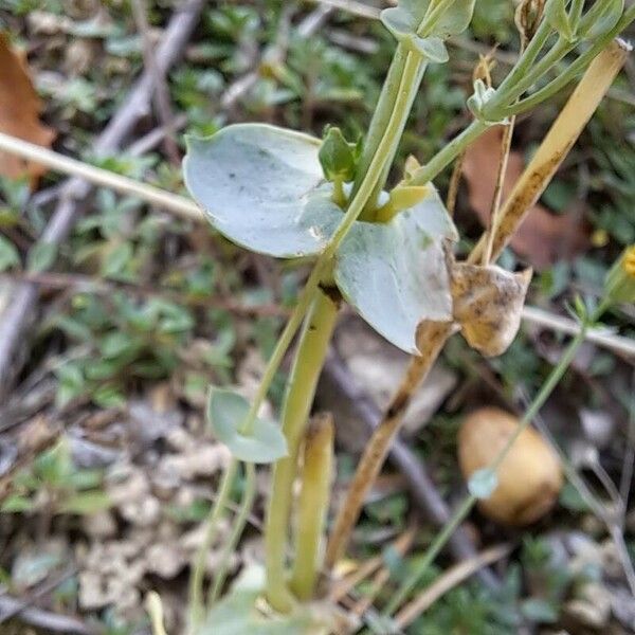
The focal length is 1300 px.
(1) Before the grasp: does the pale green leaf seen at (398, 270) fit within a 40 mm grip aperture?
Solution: Yes
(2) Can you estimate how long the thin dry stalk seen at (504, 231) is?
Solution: 97 mm
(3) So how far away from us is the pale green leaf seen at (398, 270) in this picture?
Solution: 200 mm
